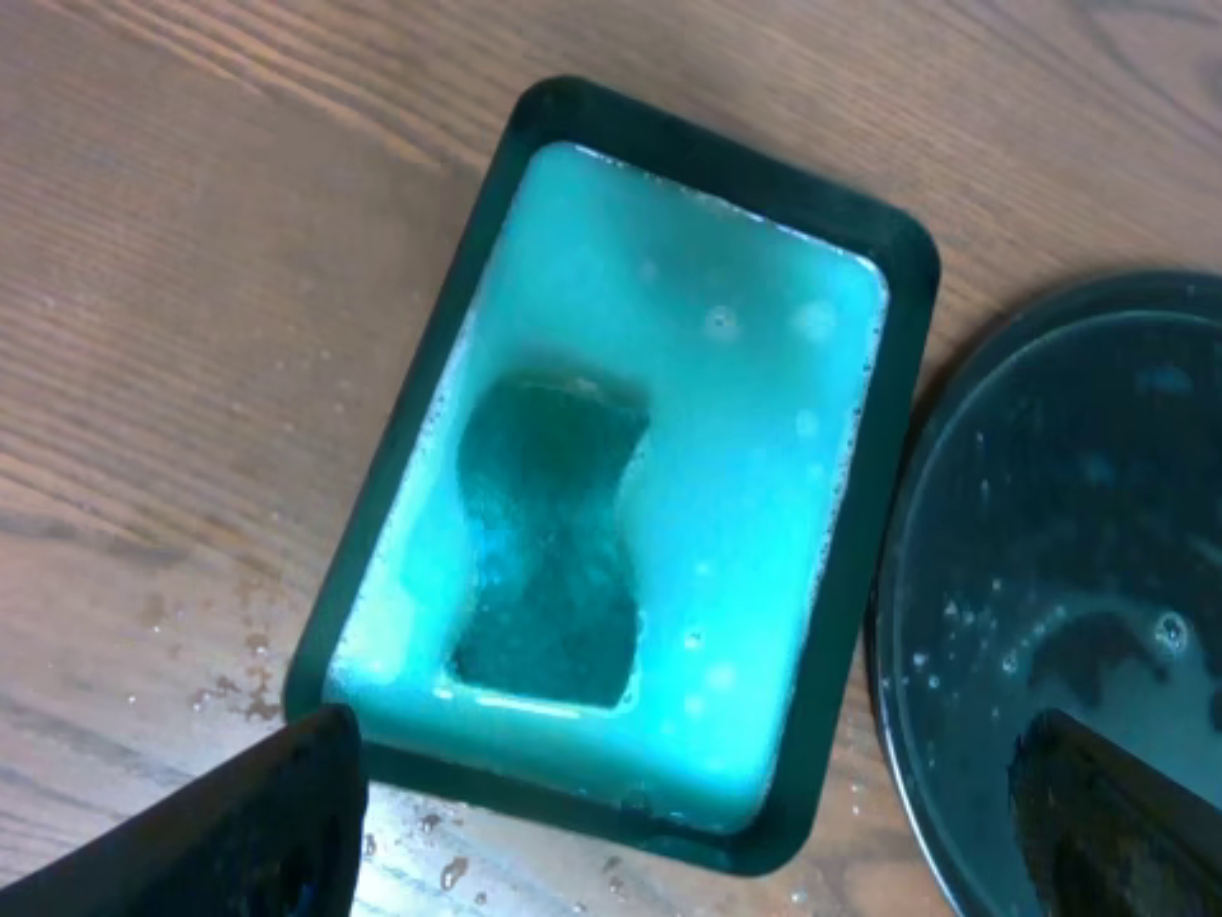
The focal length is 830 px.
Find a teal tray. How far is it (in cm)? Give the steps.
Pixel: (851, 635)
Opposite edges: (522, 816), (783, 166)
Span in pixels = sqrt((783 - 522)**2 + (816 - 166)**2) = 700 px
True span ~ 28.0 cm
Distance = focal length * true span / span in pixels = 830 * 28.0 / 700 = 33.2 cm
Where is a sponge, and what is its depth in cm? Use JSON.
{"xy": [548, 551], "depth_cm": 32.0}
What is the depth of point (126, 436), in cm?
29.7
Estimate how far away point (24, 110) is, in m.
0.310
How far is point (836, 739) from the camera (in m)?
0.341
